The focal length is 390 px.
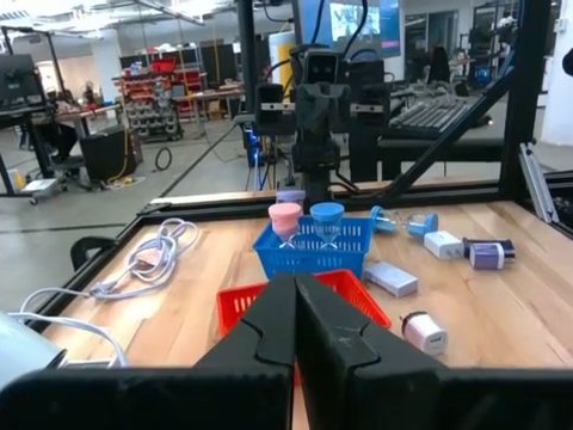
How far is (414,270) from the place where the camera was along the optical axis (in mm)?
537

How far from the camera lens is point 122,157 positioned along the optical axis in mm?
4111

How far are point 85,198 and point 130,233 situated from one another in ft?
11.43

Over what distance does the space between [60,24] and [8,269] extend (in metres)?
3.40

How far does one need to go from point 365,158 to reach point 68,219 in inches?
119.43

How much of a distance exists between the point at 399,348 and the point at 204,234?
0.67 metres

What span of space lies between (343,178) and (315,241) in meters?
0.29

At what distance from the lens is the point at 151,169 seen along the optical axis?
4.47m

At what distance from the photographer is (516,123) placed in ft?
2.30

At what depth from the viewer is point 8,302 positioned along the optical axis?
2082 millimetres

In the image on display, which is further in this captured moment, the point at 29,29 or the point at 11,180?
the point at 29,29

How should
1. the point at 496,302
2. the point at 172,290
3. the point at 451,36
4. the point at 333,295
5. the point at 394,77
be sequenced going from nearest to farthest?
1. the point at 333,295
2. the point at 496,302
3. the point at 172,290
4. the point at 394,77
5. the point at 451,36

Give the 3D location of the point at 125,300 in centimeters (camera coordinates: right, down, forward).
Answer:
(-22.3, 11.8, 51.9)

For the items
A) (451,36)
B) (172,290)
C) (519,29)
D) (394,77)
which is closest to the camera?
(172,290)

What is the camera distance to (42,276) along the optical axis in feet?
7.71

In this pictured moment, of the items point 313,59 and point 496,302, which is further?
point 313,59

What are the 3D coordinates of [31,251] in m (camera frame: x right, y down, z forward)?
(-1.880, 0.268, 2.705)

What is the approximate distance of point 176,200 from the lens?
86.8cm

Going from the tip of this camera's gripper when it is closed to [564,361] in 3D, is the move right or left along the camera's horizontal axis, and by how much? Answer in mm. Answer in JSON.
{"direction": "right", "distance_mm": 251}

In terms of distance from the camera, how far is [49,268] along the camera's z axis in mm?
2445

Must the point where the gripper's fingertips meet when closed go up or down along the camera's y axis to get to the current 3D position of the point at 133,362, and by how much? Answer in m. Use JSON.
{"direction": "down", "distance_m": 0.139}

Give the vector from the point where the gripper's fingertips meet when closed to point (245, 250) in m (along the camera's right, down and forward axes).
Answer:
(-0.072, 0.039, 0.532)

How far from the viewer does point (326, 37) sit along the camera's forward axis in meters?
1.07

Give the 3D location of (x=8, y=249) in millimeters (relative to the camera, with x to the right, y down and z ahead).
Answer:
(-2101, 257, 2761)

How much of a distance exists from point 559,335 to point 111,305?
523 mm

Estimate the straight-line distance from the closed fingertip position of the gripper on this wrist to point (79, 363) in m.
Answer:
0.39
